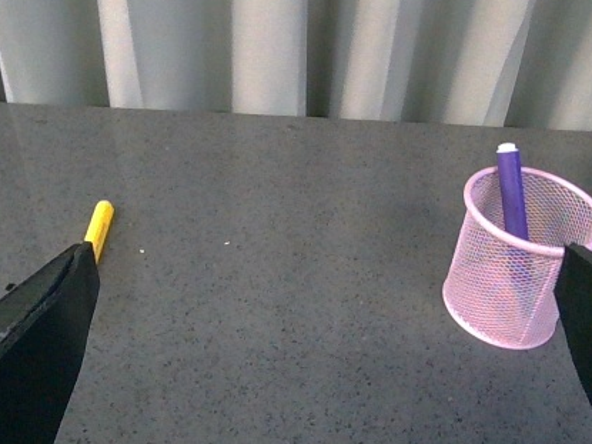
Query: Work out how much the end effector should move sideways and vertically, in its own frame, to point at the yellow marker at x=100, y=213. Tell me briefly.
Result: You'd move 5.9 in left and 8.6 in down.
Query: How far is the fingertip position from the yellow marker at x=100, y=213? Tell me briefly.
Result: Close to 16.1 in.
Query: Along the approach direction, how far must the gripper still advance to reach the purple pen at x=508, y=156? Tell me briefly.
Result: 10.2 in from the fingertips.
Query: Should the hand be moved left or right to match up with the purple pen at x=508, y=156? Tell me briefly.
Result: Right, as far as I can tell.
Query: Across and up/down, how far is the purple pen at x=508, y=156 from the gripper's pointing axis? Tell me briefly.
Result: The gripper should go 6.2 in right and 5.2 in down.
